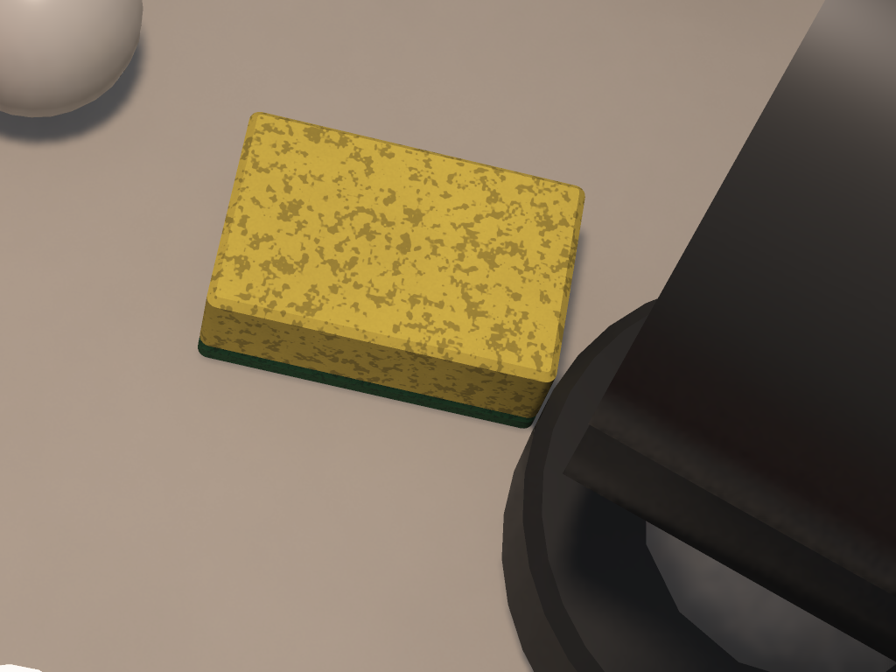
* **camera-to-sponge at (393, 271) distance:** 614 mm
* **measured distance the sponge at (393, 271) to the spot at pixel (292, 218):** 29 mm
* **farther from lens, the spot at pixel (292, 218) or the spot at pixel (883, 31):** the spot at pixel (292, 218)
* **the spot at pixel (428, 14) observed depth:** 689 mm
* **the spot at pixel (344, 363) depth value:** 619 mm
